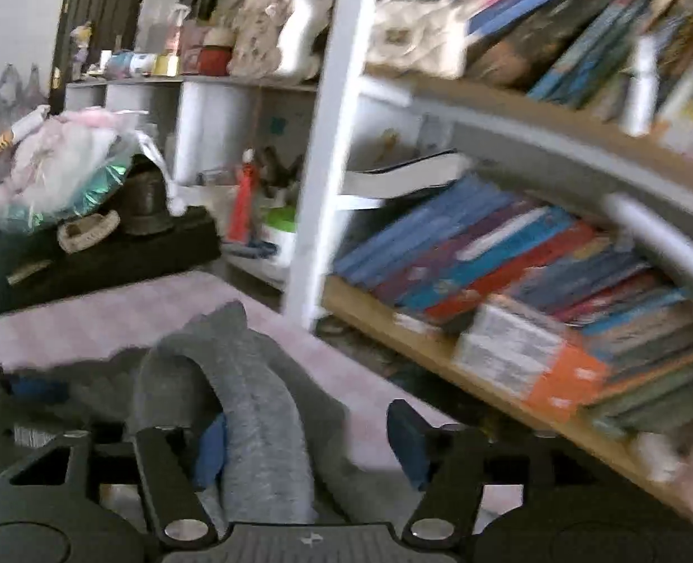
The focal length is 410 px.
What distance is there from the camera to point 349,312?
0.507 m

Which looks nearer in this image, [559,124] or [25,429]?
[25,429]

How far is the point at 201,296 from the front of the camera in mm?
539

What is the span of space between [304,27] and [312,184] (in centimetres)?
20.5

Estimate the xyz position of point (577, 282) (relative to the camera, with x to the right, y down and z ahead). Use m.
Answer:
(0.247, -0.002, 0.398)

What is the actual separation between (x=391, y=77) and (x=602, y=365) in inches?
14.24

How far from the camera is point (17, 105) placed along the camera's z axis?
5.293ft

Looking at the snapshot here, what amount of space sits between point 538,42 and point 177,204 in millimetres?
550

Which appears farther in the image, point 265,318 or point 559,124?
point 265,318

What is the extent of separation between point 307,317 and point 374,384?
0.133 metres

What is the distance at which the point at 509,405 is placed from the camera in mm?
396

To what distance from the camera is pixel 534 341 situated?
38.2 cm

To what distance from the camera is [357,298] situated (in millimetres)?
541

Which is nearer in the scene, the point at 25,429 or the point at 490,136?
the point at 25,429

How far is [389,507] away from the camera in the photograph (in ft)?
0.801

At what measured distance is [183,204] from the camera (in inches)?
24.63

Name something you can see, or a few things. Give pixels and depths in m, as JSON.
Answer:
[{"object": "pink checked table", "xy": [110, 317], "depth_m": 0.437}]

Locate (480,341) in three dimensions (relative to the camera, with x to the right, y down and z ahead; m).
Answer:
(0.140, 0.060, 0.415)
